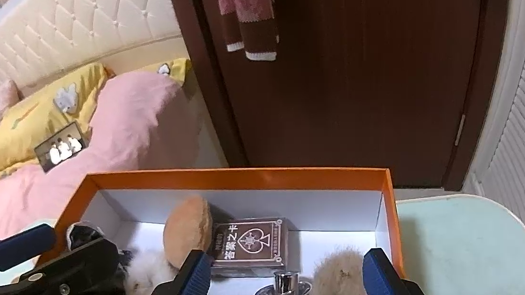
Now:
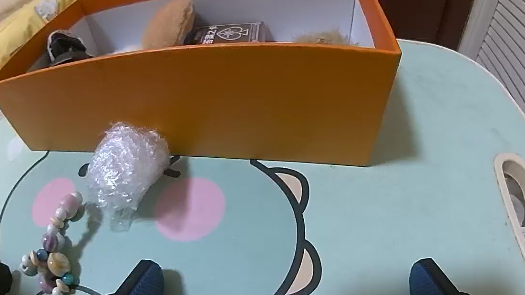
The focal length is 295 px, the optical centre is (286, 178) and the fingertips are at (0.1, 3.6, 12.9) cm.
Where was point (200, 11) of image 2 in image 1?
[217, 204]
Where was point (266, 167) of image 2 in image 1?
out of view
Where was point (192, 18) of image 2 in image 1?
[210, 226]
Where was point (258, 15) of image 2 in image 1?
[278, 211]
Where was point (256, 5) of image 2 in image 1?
[275, 202]
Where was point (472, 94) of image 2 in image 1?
[502, 271]
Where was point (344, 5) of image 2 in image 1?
[369, 203]
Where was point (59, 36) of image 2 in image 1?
[77, 227]
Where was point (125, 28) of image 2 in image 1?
[141, 207]
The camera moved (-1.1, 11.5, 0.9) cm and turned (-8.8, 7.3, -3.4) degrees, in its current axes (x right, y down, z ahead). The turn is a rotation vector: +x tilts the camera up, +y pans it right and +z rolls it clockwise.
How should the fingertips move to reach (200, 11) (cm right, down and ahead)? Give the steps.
In image 1: (217, 204)
Lens distortion: too large to triangulate
Depth ≈ 19.8 cm
Right of the camera ≈ -6.8 cm
Down from the camera ≈ -13.2 cm
Offset = (right, down, depth) - fingertips = (-6.8, -13.2, 19.8) - (0.1, 3.6, 12.9) = (-6.9, -16.8, 6.9) cm
Between the fingers? no
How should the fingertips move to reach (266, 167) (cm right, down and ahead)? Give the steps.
In image 1: out of view, so can't triangulate
Depth ≈ 14.8 cm
Right of the camera = (x - centre x) × depth / focal length = (266 - 286) × 14.8 / 295 = -1.0 cm
Down from the camera = (y - centre y) × depth / focal length = (167 - 178) × 14.8 / 295 = -0.6 cm
Offset = (right, down, depth) - fingertips = (-1.0, -0.6, 14.8) - (0.1, 3.6, 12.9) = (-1.1, -4.2, 1.9) cm
Between the fingers? no
